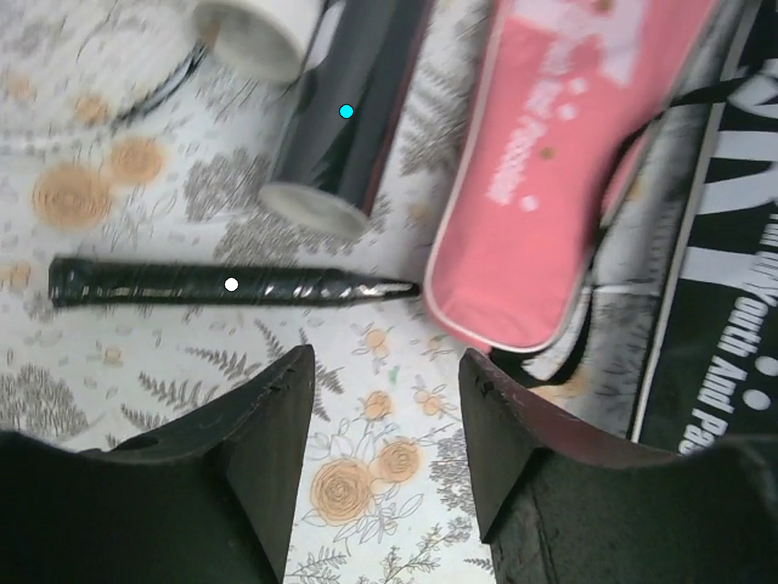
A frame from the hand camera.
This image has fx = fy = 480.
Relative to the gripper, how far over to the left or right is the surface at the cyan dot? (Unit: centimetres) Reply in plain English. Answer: Best guess: 2.4cm left.
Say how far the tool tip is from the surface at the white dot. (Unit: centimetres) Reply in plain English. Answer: roughly 15.9cm
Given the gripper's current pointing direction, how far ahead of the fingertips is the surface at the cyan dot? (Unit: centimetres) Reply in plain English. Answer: 16.9cm.
